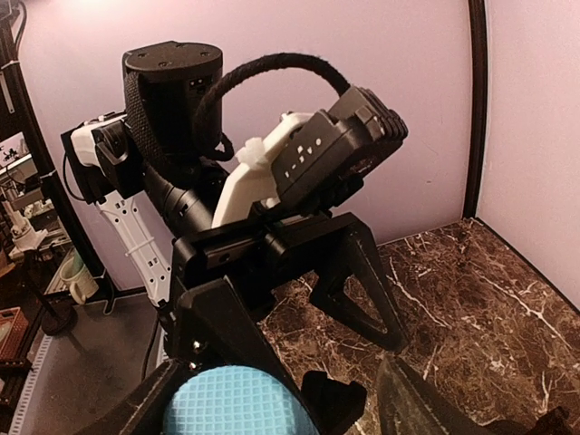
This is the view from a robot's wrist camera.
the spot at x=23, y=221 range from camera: 37.0 inches
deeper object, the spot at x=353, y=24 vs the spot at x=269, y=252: the spot at x=353, y=24
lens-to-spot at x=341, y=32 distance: 20.7 inches
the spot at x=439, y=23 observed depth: 21.1 inches
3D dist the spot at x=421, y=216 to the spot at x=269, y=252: 29.0 inches
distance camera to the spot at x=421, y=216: 30.8 inches
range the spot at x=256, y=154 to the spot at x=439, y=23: 26.9 inches
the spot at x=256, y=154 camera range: 4.9 inches
